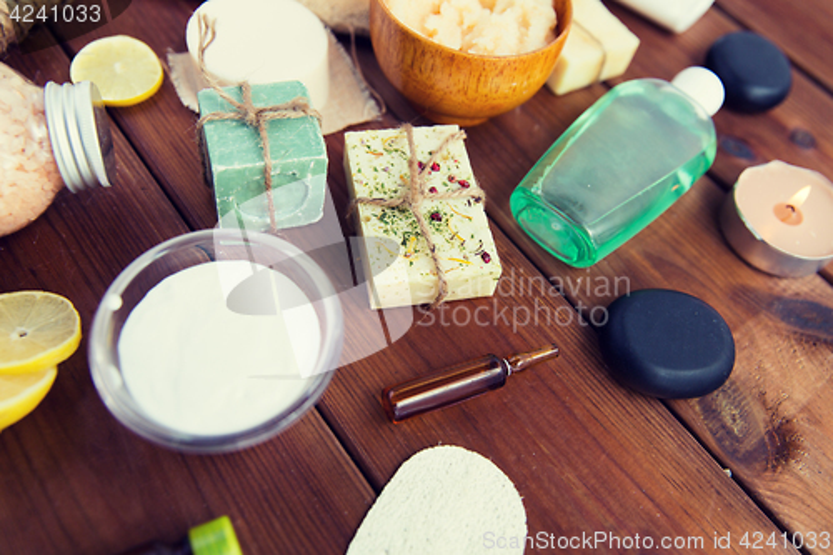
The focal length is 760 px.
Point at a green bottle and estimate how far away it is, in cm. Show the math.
Pixel: (620, 165)
Edge pixels: (535, 239), (718, 79)
Size in pixels = sqrt((718 - 535)^2 + (239 - 79)^2) = 243 px
Physical size: about 13.0 cm
Distance = focal length * physical size / size in pixels = 760 * 13.0 / 243 = 40.7 cm
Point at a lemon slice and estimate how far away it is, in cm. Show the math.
Pixel: (119, 69)
Edge pixels: (74, 59), (160, 79)
Size in pixels = sqrt((160 - 74)^2 + (79 - 59)^2) = 88 px
Physical size: about 4.8 cm
Distance = focal length * physical size / size in pixels = 760 * 4.8 / 88 = 41.5 cm
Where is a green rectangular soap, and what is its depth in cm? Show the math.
Pixel: (250, 164)
Edge pixels: (232, 87), (292, 225)
Size in pixels = sqrt((292 - 232)^2 + (225 - 87)^2) = 150 px
Physical size: about 7.1 cm
Distance = focal length * physical size / size in pixels = 760 * 7.1 / 150 = 36.0 cm
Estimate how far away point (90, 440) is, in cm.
33.6
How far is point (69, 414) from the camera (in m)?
0.340
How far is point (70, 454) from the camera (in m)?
0.333
